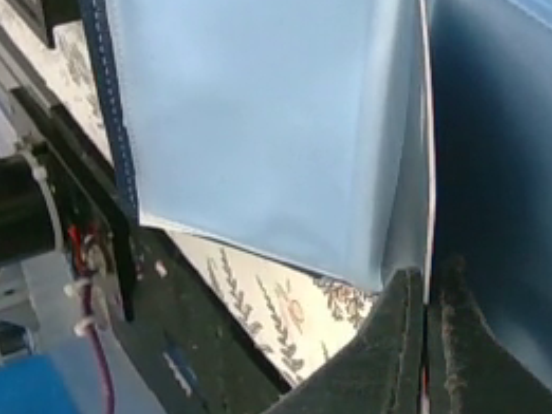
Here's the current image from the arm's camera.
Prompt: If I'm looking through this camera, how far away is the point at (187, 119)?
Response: About 19.5 cm

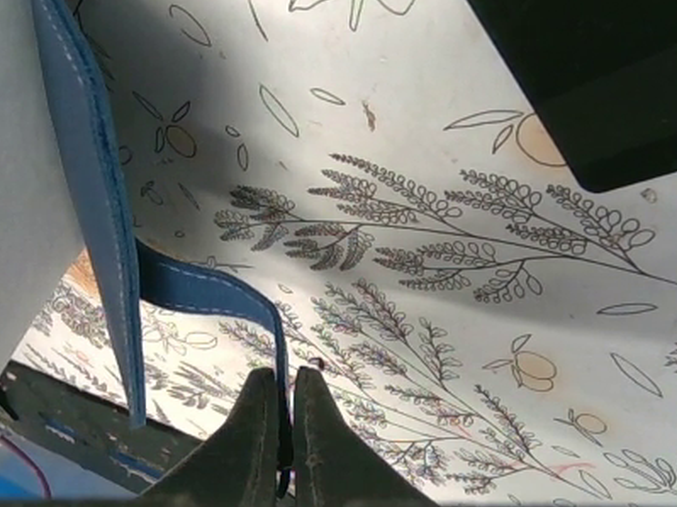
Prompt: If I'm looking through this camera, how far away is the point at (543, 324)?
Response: About 14.3 cm

